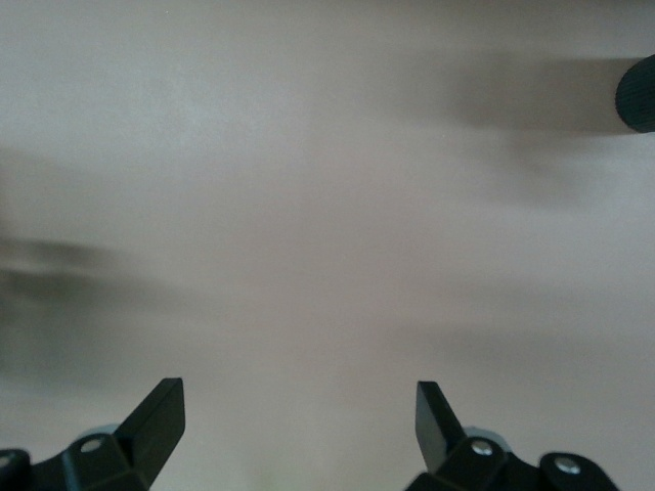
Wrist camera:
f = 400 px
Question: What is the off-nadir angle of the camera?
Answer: 11°

